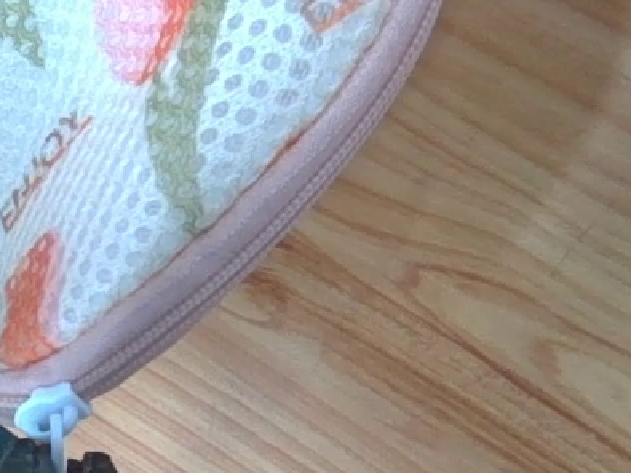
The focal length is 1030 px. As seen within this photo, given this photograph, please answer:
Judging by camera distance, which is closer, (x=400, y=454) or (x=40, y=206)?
(x=40, y=206)

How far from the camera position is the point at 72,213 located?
0.138m

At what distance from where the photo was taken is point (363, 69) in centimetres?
13.1

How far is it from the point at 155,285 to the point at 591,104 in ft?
0.249

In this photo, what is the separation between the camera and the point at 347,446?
0.614ft

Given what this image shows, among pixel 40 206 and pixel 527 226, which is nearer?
pixel 40 206

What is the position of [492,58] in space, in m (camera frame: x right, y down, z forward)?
(0.026, -0.027, 0.174)

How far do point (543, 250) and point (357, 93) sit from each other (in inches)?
2.20

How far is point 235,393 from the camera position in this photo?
19.4 centimetres

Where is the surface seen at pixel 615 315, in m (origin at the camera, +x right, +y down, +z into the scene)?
(0.044, 0.013, 0.171)

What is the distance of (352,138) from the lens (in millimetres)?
134

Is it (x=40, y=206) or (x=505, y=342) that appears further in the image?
(x=505, y=342)

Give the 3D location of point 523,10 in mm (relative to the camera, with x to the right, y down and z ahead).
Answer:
(30, -34, 172)

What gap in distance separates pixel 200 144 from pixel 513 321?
69 millimetres

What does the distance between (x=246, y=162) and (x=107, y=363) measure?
0.032 metres

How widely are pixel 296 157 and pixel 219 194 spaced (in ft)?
0.033

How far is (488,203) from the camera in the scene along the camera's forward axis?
0.176 metres

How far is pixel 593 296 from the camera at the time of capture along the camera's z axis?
0.172m

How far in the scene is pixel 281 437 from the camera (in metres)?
0.191

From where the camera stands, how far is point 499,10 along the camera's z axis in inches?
6.82
